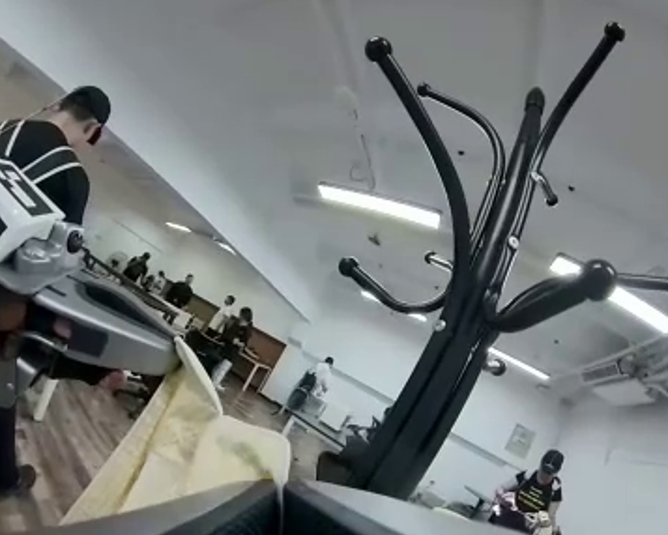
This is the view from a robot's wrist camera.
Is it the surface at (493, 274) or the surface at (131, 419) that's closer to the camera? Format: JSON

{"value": "surface at (493, 274)"}

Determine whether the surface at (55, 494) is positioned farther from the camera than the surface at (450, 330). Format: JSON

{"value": true}

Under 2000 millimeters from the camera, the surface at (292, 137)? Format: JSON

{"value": false}

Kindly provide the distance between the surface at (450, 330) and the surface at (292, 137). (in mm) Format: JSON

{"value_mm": 3710}

